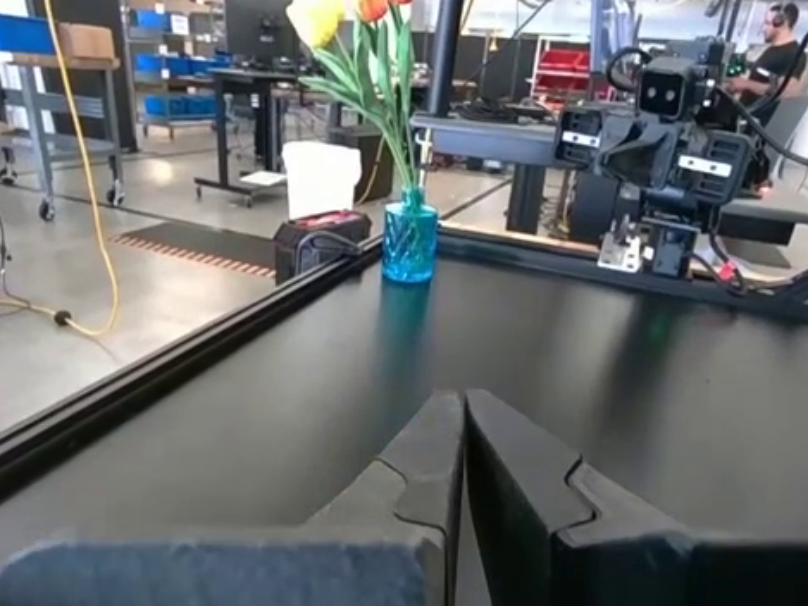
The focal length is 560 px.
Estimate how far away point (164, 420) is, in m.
0.380
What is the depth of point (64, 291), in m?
2.573
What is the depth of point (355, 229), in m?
2.653
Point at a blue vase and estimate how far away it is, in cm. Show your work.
Pixel: (410, 234)
Edge pixels: (410, 190), (410, 283)
Span in the image = 283 - 190 = 93 px
Real span ~ 10.8 cm
Distance = focal length * real span / span in the image = 560 * 10.8 / 93 = 65.0 cm
